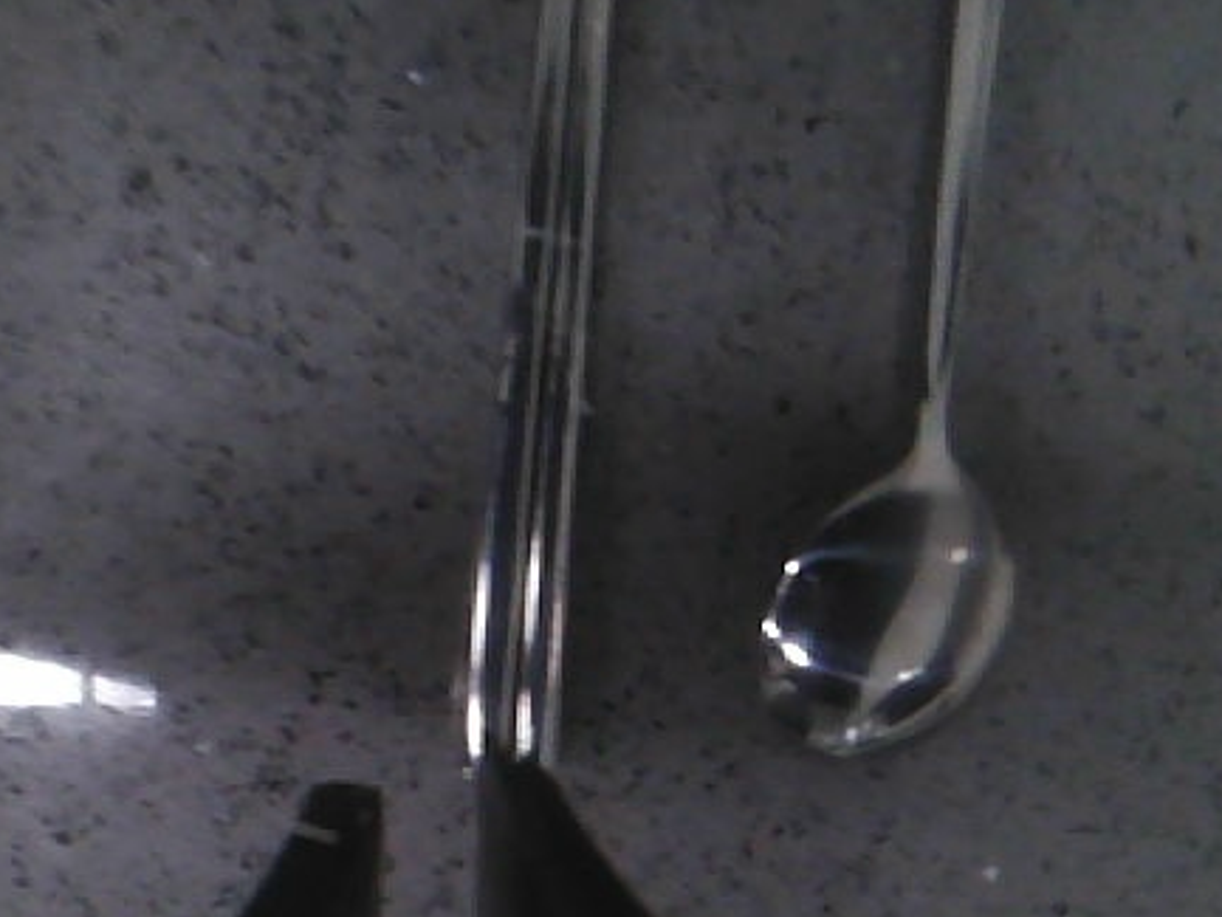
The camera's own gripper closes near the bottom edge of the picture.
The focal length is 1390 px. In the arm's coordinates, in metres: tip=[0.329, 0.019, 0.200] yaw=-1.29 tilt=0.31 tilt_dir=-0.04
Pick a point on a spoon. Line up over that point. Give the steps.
Spoon: at (884, 622)
Spot straight below the gripper: (379, 682)
Gap right in the picture ≈ 0.076 m
Gap up in the picture ≈ 0.006 m
Picture right, in the arm's axes = (cos(yaw), sin(yaw)) = (cos(-1.29), sin(-1.29)) = (0.277, -0.961)
Picture up, in the arm's axes = (-sin(yaw), cos(yaw)) = (0.961, 0.277)
Move = gap right · picture right + gap up · picture up = 0.076 · (0.277, -0.961) + 0.006 · (0.961, 0.277) = (0.027, -0.071) m
Target = tip + move = (0.329, 0.019) + (0.027, -0.071) = (0.356, -0.052) m
Distance to move = √(0.027² + (-0.071)²) = 0.076 m
Already lined up (within 0.02 m)? 0.076 ≥ 0.02, so no
